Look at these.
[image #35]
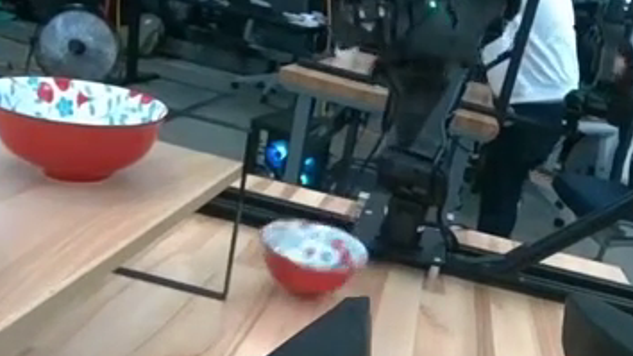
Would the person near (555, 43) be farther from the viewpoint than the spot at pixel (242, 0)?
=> No.
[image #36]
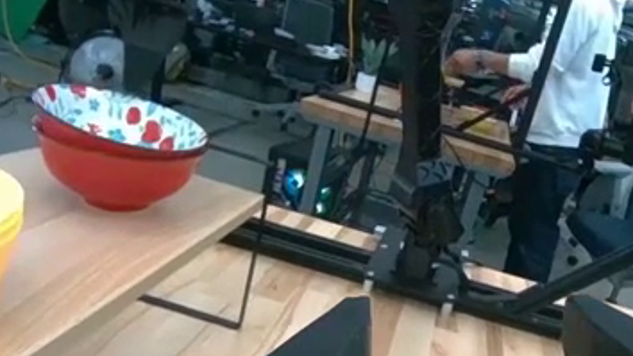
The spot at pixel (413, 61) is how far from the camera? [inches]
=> Maybe 24.8 inches.
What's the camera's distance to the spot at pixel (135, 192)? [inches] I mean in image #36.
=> The camera is 17.3 inches from the spot at pixel (135, 192).
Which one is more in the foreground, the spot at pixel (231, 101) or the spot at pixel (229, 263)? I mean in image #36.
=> Looks like the spot at pixel (229, 263).
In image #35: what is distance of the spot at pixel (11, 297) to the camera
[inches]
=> Close to 12.0 inches.
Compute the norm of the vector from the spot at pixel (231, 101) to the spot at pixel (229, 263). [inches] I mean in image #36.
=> About 174.9 inches, straight-line.
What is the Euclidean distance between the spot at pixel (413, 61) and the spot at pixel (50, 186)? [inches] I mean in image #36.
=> My estimate is 14.4 inches.
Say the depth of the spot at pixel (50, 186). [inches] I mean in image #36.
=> Depth: 18.9 inches.
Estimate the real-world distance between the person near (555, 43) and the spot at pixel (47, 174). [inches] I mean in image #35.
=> Close to 73.3 inches.
